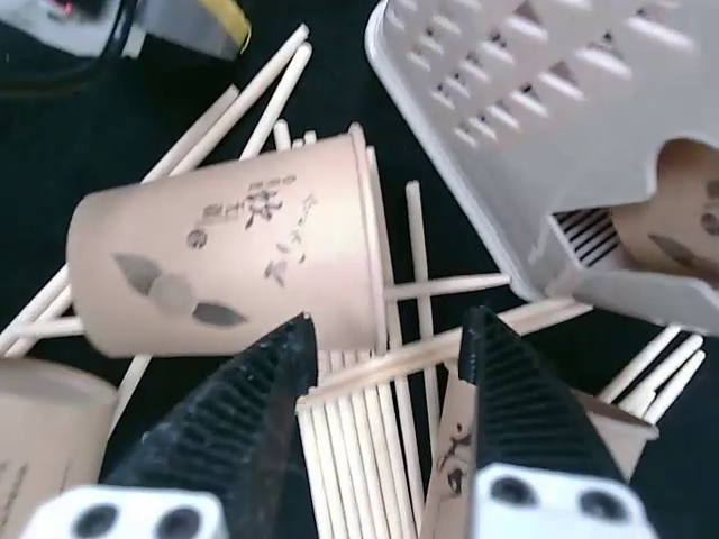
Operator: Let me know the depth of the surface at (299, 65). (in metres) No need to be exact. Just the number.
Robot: 0.21
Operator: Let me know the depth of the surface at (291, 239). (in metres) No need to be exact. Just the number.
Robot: 0.15
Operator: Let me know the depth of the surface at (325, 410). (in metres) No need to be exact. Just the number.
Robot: 0.21
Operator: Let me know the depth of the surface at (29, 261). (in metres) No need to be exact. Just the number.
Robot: 0.20
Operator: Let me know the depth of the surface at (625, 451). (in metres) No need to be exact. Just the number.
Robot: 0.16
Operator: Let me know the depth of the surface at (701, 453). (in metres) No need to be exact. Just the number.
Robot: 0.24
